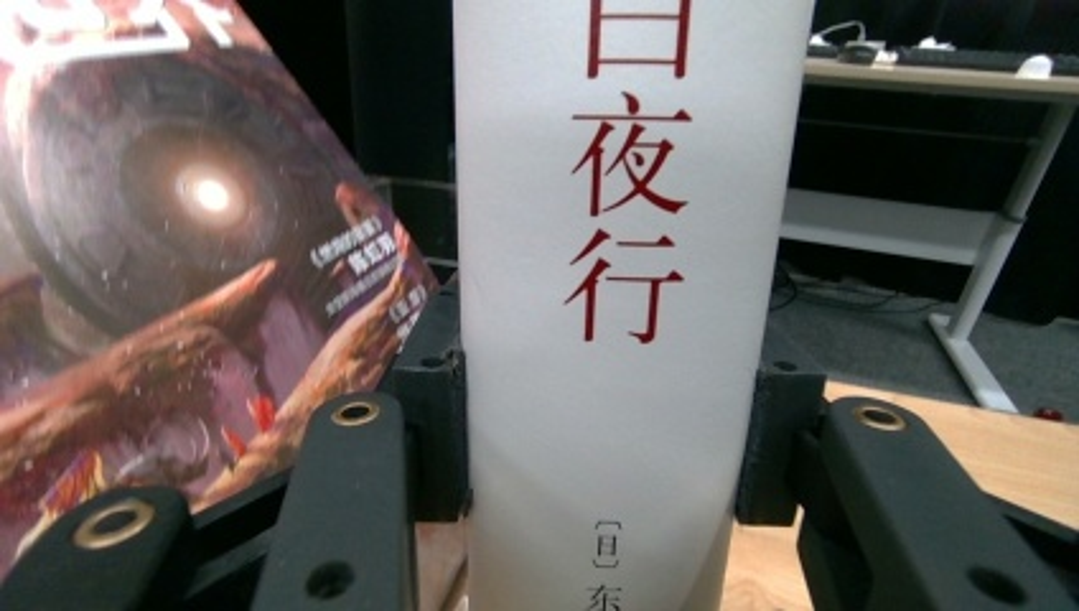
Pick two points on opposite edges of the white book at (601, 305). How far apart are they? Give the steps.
Actual size: about 4.1 cm
Edges: (461, 305), (767, 305)
Size in pixels = 767 - 461 = 306 px
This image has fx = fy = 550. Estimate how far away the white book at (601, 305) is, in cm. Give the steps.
Depth = focal length * actual size / size in pixels = 550 * 4.1 / 306 = 7.4 cm
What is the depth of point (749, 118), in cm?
6.3
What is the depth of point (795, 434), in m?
0.079
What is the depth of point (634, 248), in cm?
6.7
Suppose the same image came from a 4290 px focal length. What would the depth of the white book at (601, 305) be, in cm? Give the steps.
Depth = focal length * actual size / size in pixels = 4290 * 4.1 / 306 = 57.5 cm
